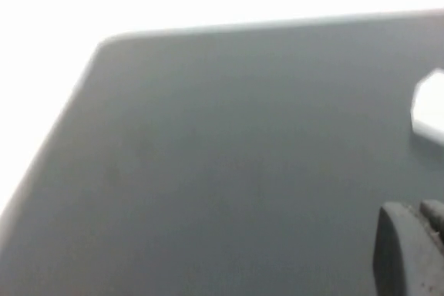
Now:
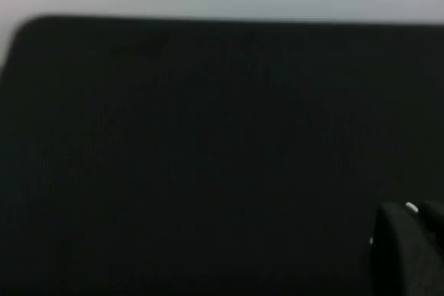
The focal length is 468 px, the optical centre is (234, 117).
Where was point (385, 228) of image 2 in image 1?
on the gripper
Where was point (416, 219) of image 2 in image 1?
on the gripper
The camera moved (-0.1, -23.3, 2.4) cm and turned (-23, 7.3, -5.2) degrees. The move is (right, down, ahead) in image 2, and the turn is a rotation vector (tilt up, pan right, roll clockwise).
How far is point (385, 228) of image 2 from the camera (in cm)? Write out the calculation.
In image 1: it moves with the camera, so can't triangulate
Depth by eye ≈ 10.8 cm
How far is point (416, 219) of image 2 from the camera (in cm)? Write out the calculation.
In image 1: it moves with the camera, so can't triangulate
Depth by eye ≈ 10.3 cm
